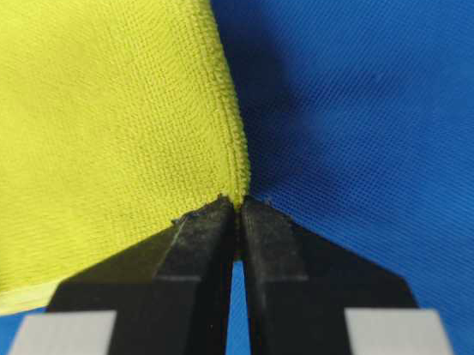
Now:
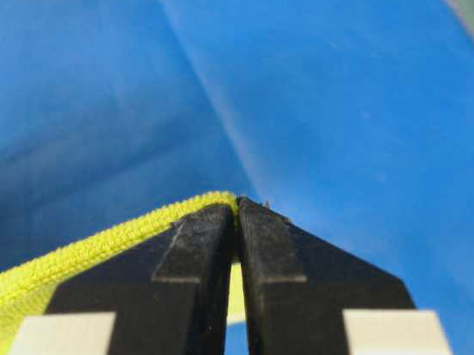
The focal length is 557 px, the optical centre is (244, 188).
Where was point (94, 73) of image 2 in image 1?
out of view
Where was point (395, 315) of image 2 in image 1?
on the gripper
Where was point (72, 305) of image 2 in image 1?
on the gripper
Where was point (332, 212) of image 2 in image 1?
out of view
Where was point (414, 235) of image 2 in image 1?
out of view
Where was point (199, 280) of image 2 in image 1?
on the gripper
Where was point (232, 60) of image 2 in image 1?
out of view
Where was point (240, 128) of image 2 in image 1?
out of view
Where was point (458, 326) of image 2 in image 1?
out of view
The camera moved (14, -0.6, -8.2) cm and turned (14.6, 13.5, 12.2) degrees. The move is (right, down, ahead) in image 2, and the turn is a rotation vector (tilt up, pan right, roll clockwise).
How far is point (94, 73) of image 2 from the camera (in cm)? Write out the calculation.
Match in image 1: out of view, so can't triangulate
Estimated depth ~ 31.3 cm
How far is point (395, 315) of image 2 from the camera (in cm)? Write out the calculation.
Match in image 1: it moves with the camera, so can't triangulate
Estimated depth ~ 7.9 cm
